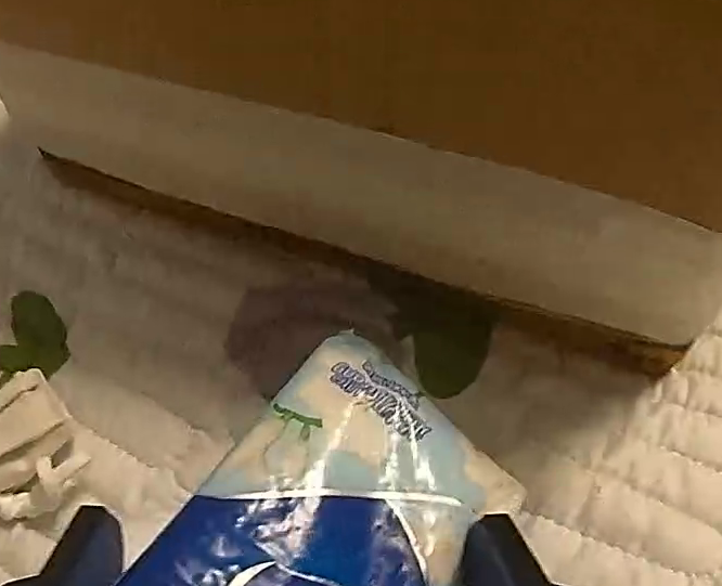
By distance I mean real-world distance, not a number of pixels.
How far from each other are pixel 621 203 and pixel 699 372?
0.068 m

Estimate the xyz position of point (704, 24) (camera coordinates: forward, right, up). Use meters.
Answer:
(0.084, 0.051, 0.040)

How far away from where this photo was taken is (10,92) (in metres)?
0.174

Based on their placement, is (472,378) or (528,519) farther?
(472,378)

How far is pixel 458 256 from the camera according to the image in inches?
5.92

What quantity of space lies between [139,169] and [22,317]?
0.061 metres

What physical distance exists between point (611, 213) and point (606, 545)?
2.76 inches

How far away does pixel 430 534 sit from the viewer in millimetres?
110

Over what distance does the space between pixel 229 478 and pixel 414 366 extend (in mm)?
69

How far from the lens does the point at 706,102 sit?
94mm

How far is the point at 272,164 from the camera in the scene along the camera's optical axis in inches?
5.87

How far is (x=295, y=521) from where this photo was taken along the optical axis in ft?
0.335

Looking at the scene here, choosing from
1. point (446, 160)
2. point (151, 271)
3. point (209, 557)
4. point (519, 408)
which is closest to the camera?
point (209, 557)

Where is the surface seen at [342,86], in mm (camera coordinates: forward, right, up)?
(122, -3, 39)

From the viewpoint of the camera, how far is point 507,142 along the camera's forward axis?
118mm

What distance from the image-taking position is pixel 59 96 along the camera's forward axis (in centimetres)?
16.3

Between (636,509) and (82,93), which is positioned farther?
(82,93)

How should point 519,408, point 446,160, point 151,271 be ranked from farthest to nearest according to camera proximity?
1. point 151,271
2. point 519,408
3. point 446,160

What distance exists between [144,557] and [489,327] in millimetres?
105

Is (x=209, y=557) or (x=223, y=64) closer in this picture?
(x=209, y=557)

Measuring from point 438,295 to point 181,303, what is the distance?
7.0 centimetres

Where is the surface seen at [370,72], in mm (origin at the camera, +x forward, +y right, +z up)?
(116, 2, 40)

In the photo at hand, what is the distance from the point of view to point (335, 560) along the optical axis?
0.101m
